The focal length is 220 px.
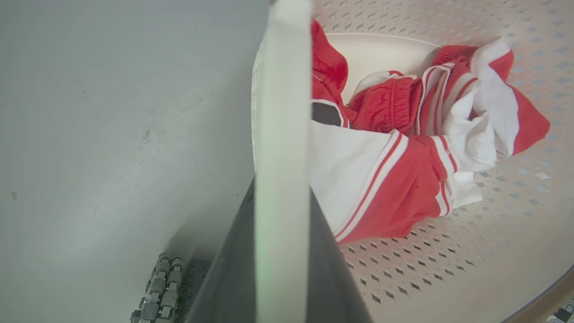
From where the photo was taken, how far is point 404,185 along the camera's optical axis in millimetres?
199

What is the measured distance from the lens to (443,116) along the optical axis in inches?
8.26

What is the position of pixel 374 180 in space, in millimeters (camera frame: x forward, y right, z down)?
(190, 76, 22)

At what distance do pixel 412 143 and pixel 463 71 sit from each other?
88mm

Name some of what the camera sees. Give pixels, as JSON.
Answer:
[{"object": "white loop handle", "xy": [282, 89]}]

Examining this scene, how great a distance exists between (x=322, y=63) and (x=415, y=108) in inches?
4.21

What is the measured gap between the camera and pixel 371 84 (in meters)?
0.239

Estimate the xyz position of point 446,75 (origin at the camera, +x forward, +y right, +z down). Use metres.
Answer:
(0.214, 0.158, -0.079)

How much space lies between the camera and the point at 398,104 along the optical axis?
219mm

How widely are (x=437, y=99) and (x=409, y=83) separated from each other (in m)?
0.031

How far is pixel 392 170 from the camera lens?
0.195 metres

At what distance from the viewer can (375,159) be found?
0.191 metres

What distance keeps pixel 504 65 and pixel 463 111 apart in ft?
0.226

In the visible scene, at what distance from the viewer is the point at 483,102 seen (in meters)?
0.201

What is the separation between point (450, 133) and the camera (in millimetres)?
206
